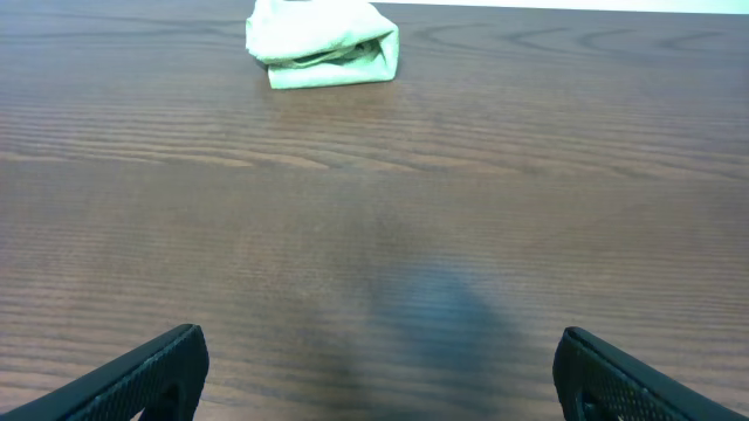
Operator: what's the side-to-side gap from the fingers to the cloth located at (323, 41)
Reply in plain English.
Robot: Looks like 2.0 in left.
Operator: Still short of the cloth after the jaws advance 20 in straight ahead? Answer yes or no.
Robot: no
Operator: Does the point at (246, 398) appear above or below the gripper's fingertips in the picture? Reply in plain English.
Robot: The point at (246, 398) appears below the gripper's fingertips in the picture.
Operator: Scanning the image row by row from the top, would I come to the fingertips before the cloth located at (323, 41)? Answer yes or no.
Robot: No.
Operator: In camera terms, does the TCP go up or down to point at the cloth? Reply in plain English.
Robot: Needs to go up.
